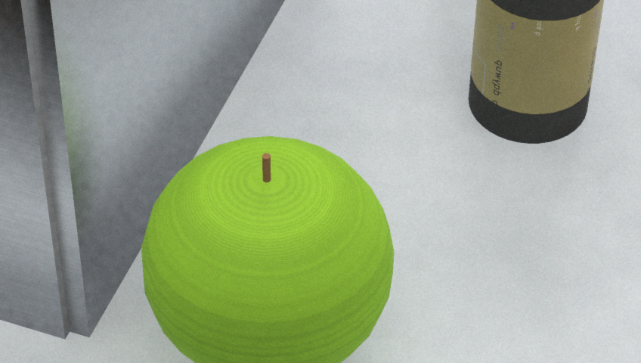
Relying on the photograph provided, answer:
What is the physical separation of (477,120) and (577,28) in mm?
62

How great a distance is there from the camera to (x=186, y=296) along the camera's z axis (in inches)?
23.36

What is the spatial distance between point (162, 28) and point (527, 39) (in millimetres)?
129

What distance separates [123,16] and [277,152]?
0.06 meters

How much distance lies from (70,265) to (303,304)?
0.08 metres

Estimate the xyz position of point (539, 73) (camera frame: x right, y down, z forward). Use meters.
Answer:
(0.076, -0.038, 0.688)

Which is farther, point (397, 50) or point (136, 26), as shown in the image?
point (397, 50)

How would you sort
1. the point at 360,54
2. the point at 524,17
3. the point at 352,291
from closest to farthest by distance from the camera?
1. the point at 352,291
2. the point at 524,17
3. the point at 360,54

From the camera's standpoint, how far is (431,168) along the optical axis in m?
0.70

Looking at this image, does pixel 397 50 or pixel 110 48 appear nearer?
pixel 110 48

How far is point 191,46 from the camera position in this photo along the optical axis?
0.67 metres

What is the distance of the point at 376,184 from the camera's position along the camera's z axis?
0.70 metres

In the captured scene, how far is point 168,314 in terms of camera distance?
1.976 feet

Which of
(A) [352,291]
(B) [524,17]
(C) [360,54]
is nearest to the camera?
(A) [352,291]

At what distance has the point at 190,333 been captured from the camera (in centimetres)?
60.0

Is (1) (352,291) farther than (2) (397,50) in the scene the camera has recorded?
No

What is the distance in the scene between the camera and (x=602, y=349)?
647 millimetres

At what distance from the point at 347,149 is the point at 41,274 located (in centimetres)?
13.5

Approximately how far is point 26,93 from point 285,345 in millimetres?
108

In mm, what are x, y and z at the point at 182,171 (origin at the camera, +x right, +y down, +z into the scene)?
(-43, -3, 616)

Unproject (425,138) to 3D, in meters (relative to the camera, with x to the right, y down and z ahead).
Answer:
(0.038, -0.016, 0.714)

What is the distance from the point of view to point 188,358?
620 mm

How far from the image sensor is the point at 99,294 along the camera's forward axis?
2.121ft
